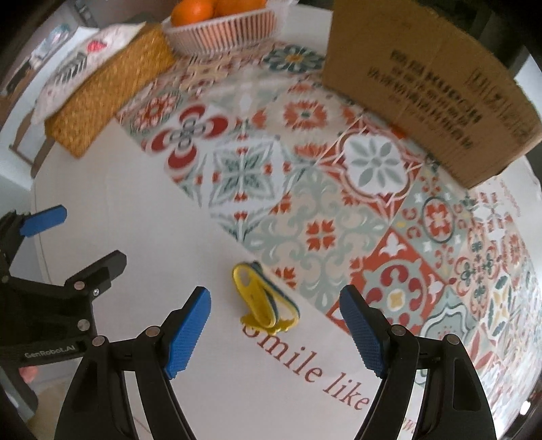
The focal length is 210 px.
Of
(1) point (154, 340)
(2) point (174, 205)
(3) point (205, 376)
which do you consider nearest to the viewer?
(1) point (154, 340)

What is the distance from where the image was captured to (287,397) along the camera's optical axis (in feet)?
0.472

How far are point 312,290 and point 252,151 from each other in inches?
5.56

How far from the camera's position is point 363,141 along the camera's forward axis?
192mm

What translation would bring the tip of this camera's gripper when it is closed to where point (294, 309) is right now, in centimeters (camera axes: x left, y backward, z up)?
(-1.4, -1.3, -1.8)

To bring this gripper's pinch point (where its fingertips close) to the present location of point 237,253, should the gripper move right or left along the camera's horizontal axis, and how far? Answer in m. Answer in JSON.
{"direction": "left", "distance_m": 0.032}

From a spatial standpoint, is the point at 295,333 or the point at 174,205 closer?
the point at 295,333

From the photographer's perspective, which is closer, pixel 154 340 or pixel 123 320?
pixel 154 340

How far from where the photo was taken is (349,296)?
9.8 centimetres

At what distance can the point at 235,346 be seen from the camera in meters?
0.157

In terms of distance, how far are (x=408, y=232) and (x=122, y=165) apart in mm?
335

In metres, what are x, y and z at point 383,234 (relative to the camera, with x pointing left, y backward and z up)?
(-0.099, -0.171, -0.001)

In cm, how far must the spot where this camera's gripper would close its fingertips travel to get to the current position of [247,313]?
5.0

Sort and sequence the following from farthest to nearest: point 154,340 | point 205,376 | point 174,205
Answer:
point 174,205, point 205,376, point 154,340

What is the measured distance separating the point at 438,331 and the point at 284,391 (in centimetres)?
16.3

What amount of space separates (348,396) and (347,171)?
0.214 m

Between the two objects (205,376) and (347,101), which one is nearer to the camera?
(205,376)

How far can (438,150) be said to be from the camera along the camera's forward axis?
0.547 ft

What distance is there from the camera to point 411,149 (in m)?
0.189

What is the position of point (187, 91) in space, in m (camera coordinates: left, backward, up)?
(0.122, -0.227, 0.201)

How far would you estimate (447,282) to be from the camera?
6.12 inches

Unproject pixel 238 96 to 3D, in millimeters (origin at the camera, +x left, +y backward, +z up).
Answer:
(44, -215, 168)

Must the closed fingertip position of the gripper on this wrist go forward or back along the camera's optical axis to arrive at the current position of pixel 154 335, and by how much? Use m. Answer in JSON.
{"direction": "back", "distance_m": 0.061}

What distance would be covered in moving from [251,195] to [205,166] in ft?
0.197

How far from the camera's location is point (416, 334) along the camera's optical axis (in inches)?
5.83

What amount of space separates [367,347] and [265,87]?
0.278 m

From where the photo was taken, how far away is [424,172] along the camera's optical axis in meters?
0.182
